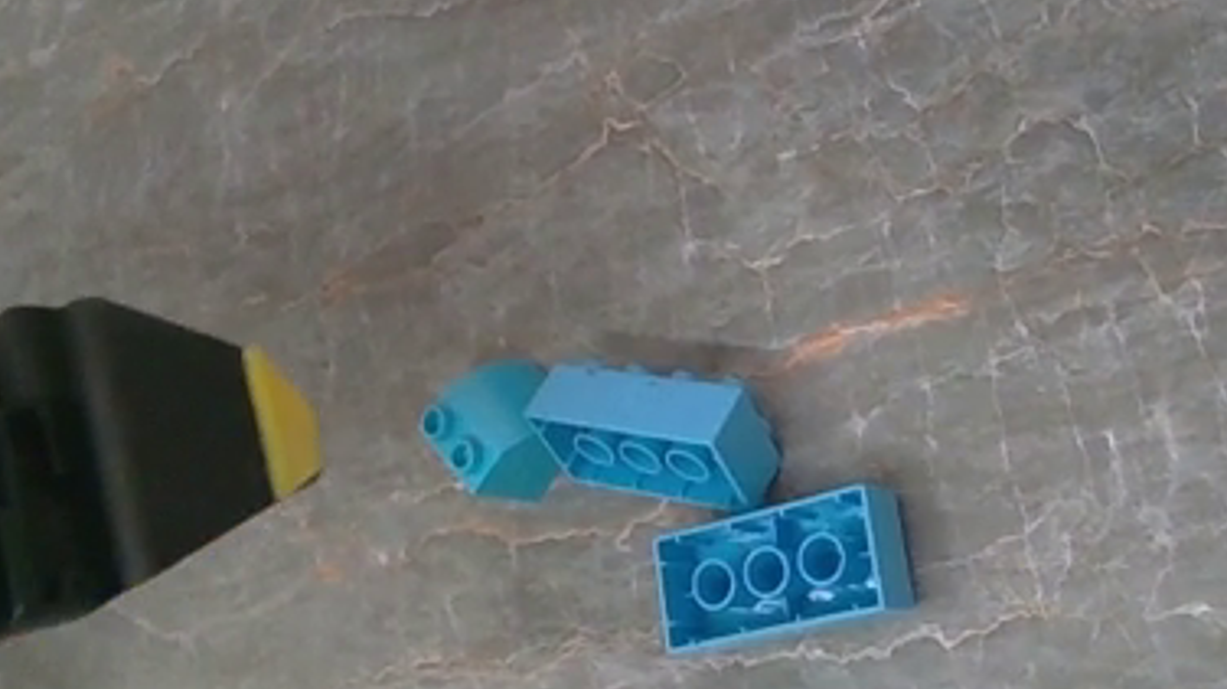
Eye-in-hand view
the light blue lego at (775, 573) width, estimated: 3.2 cm
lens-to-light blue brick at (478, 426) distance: 37.0 cm
